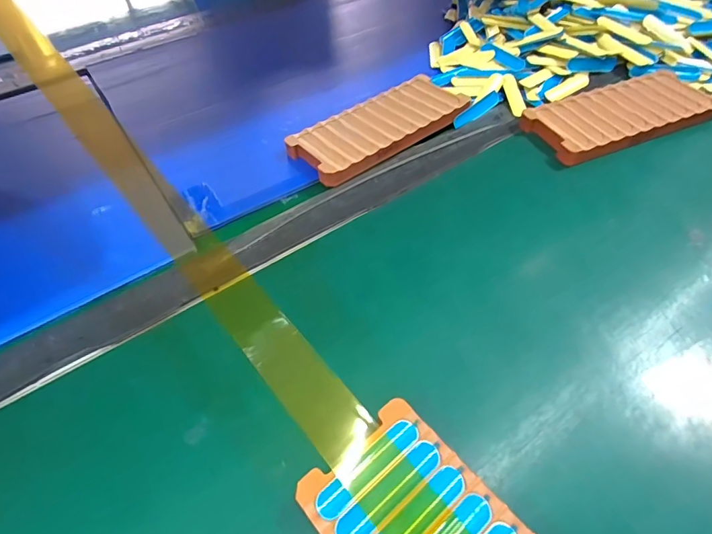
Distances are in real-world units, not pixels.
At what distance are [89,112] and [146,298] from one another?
15.1 centimetres

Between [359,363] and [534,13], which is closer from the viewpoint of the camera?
[359,363]

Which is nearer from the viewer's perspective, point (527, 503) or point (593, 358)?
point (527, 503)

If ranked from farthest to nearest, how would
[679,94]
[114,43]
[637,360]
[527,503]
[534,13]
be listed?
[114,43], [534,13], [679,94], [637,360], [527,503]

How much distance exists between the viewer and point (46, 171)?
449mm

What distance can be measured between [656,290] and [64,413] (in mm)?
390

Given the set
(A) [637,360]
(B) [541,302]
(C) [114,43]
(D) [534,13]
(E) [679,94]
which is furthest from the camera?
(C) [114,43]

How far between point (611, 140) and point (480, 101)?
0.131 m

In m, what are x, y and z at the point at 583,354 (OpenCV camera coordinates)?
(0.141, 0.054, 0.271)

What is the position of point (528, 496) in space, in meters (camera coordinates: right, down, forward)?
(0.087, 0.115, 0.219)

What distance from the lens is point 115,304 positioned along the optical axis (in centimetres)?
30.7

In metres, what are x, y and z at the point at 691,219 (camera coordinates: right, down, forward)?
(0.265, -0.037, 0.344)

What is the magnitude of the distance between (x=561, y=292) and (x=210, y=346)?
237 millimetres

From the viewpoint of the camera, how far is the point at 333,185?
14.89 inches

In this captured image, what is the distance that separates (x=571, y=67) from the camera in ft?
1.559

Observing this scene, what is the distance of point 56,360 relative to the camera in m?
0.278

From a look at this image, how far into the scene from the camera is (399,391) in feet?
0.851

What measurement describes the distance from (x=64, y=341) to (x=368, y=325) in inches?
7.91

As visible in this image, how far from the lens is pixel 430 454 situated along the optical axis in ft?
0.727

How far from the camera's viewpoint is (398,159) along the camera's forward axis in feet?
1.322

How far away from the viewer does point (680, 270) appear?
1.016 ft

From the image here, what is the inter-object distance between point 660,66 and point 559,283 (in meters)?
0.337

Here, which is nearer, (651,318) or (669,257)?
(651,318)
